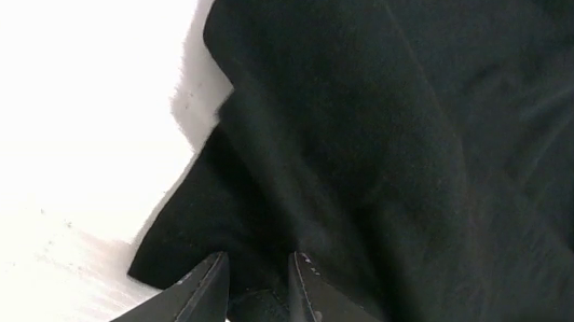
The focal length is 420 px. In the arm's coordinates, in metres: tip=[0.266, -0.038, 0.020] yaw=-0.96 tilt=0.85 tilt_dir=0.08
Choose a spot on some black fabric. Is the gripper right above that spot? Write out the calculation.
Black fabric: at (418, 135)
Where the gripper would land: (244, 256)
Gap right in the picture ≈ 0.075 m
Gap up in the picture ≈ 0.045 m
Picture right, in the arm's axes = (cos(yaw), sin(yaw)) = (cos(-0.96), sin(-0.96)) = (0.574, -0.819)
Picture up, in the arm's axes = (-sin(yaw), cos(yaw)) = (0.819, 0.574)
Move = gap right × picture right + gap up × picture up = 0.075 × (0.574, -0.819) + 0.045 × (0.819, 0.574) = (0.080, -0.036) m
Target = tip + move = (0.266, -0.038) + (0.080, -0.036) = (0.346, -0.074) m
Length of the move = √(0.080² + (-0.036)²) = 0.088 m
Lined up (within 0.02 m)? 0.088 ≥ 0.02, so no
